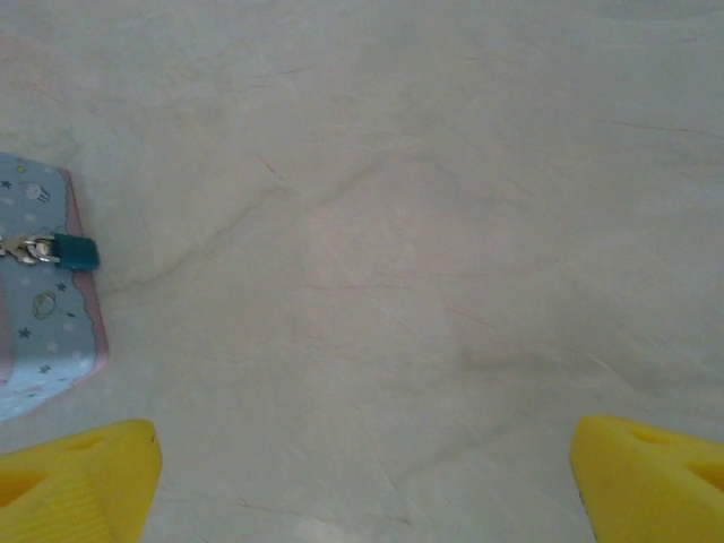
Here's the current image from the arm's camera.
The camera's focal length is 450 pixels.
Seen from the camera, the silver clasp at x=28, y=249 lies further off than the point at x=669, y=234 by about 12.1cm.
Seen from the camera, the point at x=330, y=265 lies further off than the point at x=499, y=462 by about 4.6cm.
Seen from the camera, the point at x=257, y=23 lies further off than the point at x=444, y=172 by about 6.3cm.
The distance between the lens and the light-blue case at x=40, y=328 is 28.1cm.
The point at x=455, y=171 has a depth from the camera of 21.2cm.
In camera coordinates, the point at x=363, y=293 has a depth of 22.8cm.
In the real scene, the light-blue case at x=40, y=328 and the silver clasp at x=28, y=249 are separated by 5.5cm, point to point.
